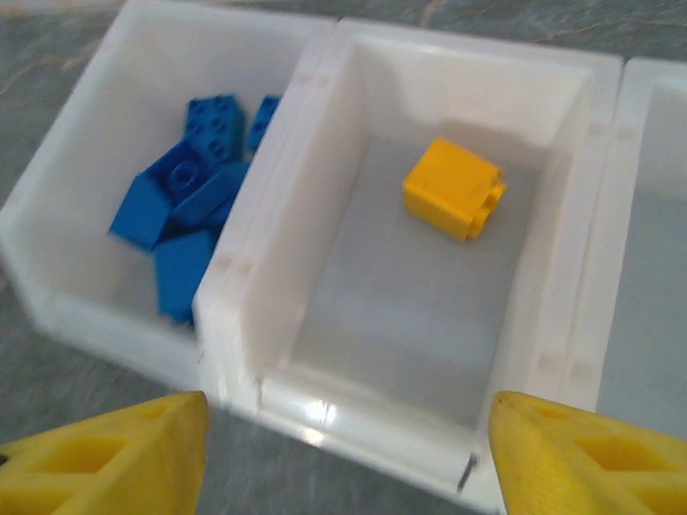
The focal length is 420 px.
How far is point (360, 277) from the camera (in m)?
0.232
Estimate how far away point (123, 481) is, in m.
0.060
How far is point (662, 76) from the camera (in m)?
0.157
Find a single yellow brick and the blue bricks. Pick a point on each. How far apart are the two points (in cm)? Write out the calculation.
Single yellow brick: pixel (454, 188), depth ≈ 20.6 cm
Blue bricks: pixel (189, 194), depth ≈ 20.9 cm
Gap in the image plane ≈ 13.1 cm
Depth gap = 20.9 - 20.6 = 0.3 cm
Total distance = sqrt(gap in the image plane^2 + depth gap^2) = sqrt(13.1^2 + 0.3^2) = 13.1 cm
